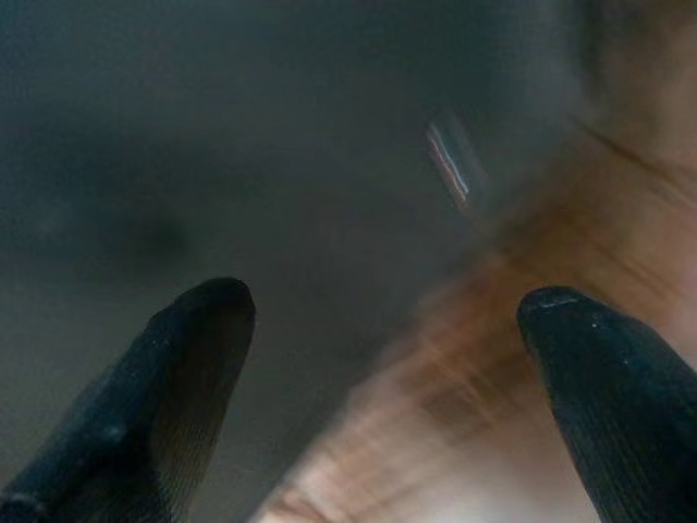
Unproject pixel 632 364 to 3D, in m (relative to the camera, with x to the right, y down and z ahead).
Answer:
(0.042, 0.016, 0.066)

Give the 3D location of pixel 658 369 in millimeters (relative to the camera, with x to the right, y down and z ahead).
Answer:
(44, 16, 63)

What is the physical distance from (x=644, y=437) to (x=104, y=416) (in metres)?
0.072

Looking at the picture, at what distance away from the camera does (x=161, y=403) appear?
60 mm

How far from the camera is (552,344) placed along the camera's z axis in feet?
0.279

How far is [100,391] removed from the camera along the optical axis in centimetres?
6.2

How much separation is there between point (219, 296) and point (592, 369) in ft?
0.222

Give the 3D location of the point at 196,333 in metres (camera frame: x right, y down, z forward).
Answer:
(-0.026, 0.012, 0.074)

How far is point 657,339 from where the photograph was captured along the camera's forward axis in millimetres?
70

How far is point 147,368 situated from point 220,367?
2.2 centimetres

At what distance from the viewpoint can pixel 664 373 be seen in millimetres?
62

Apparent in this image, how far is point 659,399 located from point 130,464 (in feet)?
0.231

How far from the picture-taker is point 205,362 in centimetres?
7.5

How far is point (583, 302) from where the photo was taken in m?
0.083

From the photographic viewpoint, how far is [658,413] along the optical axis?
0.059 meters

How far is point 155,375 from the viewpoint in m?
0.062
